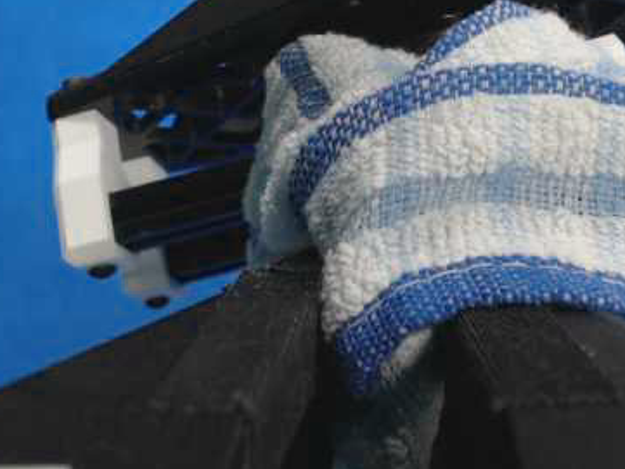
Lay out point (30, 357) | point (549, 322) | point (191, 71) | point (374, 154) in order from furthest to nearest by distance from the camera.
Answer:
point (30, 357) > point (191, 71) > point (374, 154) > point (549, 322)

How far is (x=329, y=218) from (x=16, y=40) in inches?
18.97

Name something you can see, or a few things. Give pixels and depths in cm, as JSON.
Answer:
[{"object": "cloth", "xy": [532, 158], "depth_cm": 12.9}]

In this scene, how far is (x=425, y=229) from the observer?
0.413ft

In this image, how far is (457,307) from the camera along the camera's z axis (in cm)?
11.8

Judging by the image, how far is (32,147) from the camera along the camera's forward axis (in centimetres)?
54.0

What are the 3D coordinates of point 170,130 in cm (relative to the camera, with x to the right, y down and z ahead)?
(-2.9, -2.1, 22.5)

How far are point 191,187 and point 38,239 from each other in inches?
12.37

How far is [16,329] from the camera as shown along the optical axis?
19.14 inches

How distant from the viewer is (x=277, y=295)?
0.125 metres

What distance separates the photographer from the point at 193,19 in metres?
0.208

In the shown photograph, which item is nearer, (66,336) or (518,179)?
(518,179)

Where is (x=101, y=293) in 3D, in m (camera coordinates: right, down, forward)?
(-0.092, 0.026, 0.487)

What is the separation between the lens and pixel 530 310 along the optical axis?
11.7 centimetres

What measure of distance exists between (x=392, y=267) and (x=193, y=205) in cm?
9.4

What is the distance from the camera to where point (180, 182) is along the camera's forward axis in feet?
0.699

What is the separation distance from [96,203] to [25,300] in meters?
0.295

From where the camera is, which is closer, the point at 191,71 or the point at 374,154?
the point at 374,154
